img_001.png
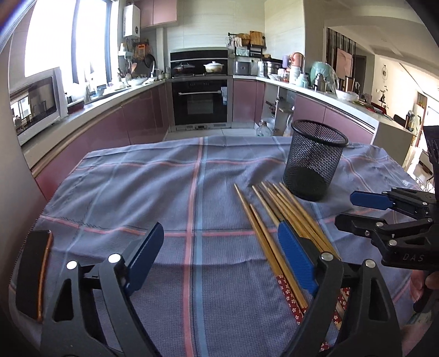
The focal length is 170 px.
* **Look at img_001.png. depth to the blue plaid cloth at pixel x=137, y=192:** 21.7 cm
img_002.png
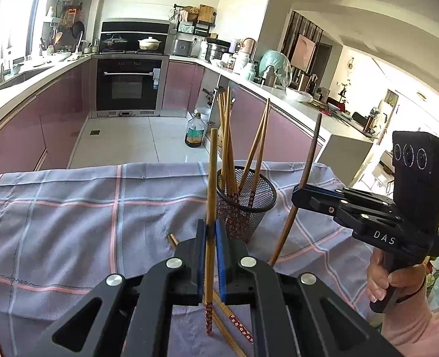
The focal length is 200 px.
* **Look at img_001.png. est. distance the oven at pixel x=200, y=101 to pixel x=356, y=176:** 220.5 cm
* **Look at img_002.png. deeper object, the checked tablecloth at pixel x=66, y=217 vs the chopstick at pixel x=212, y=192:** the checked tablecloth
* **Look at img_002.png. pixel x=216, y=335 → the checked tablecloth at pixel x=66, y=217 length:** 27.0 cm
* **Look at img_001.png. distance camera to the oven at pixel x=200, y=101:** 212.9 cm
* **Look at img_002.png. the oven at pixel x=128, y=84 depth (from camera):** 186.1 cm
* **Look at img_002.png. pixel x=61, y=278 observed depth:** 16.0 cm
